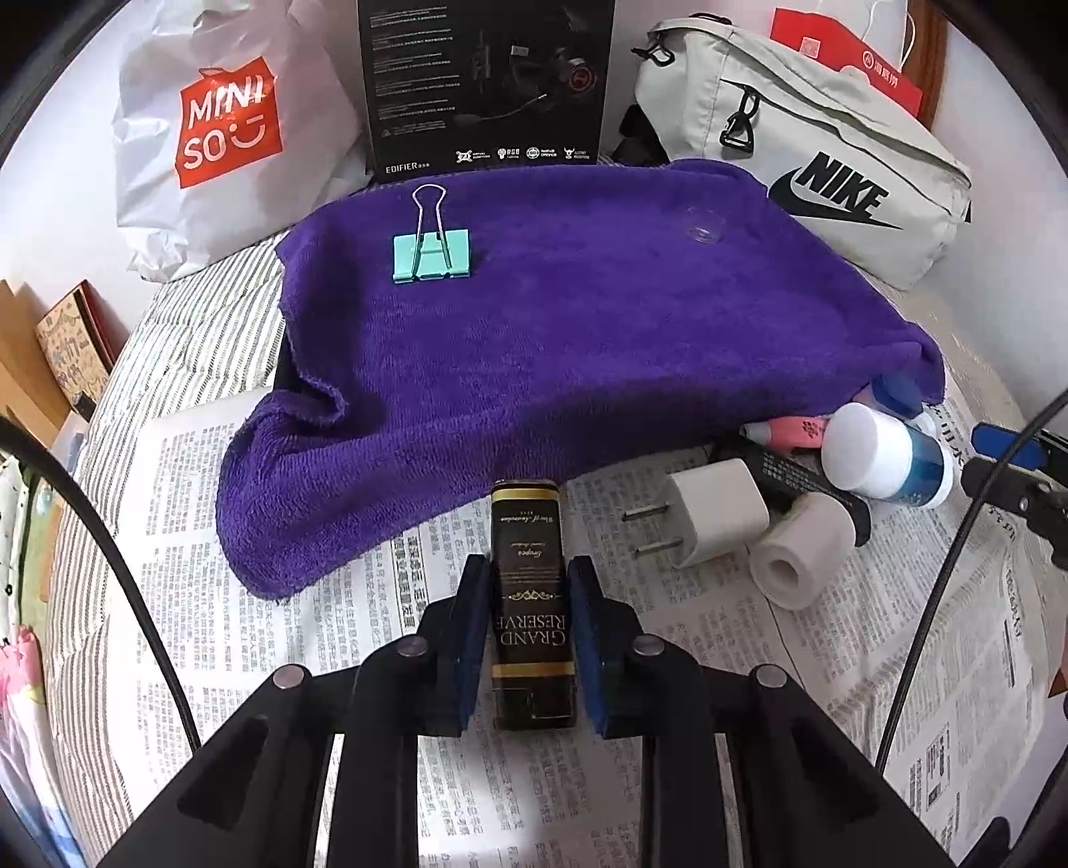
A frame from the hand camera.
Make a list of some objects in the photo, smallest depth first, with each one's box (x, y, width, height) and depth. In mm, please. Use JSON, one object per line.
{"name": "black Edifier box", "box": [491, 480, 84, 250], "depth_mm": 101}
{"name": "white tape roll", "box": [750, 492, 106, 118], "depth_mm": 106}
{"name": "white power adapter", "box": [622, 459, 148, 110], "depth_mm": 112}
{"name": "pink tube", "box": [741, 417, 86, 35], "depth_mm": 147}
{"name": "purple towel", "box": [217, 160, 727, 438], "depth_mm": 185}
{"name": "teal binder clip", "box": [393, 184, 77, 99], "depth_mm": 194}

